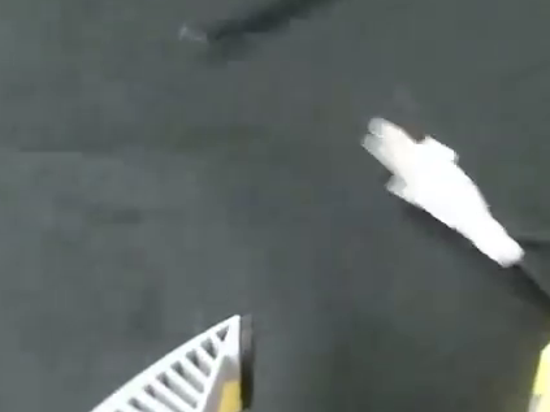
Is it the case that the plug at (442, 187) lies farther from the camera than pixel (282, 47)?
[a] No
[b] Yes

a

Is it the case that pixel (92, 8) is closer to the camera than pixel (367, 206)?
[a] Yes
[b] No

b

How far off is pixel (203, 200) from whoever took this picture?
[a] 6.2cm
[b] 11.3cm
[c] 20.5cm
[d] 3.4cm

c

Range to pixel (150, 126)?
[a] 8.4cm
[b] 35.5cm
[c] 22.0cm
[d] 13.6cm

c

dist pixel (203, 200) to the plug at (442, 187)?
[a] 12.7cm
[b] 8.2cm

b

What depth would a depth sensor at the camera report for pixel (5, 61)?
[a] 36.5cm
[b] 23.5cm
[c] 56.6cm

b

